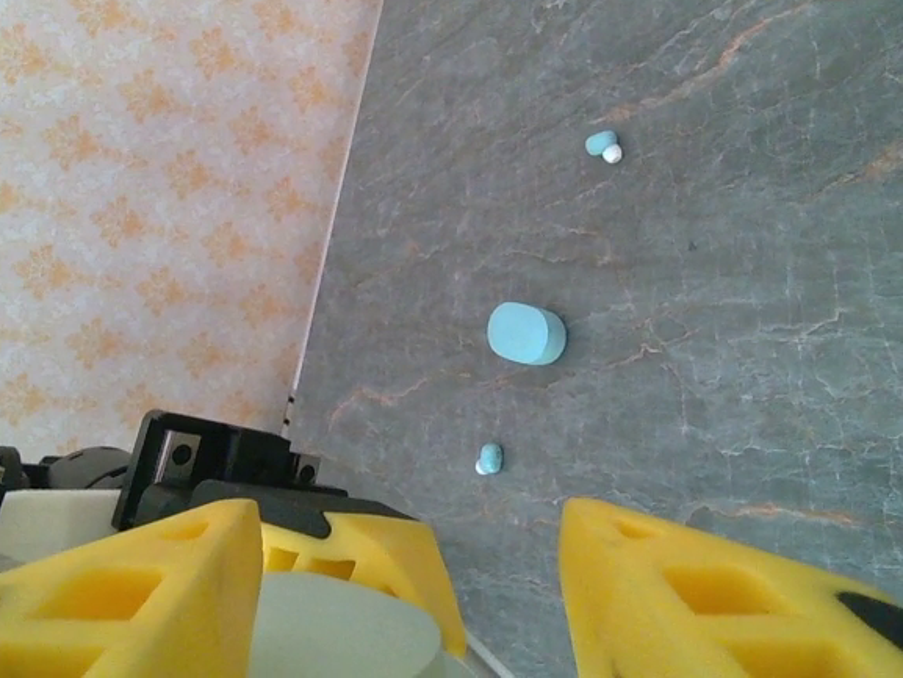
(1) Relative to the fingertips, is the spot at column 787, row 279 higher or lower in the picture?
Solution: higher
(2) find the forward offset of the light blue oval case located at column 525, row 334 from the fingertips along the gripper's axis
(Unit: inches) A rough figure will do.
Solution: approx. 12 inches
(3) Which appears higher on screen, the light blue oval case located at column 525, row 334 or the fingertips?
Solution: the light blue oval case located at column 525, row 334
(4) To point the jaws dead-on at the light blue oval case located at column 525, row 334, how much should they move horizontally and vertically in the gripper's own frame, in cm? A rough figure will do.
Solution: right: 8 centimeters, down: 14 centimeters
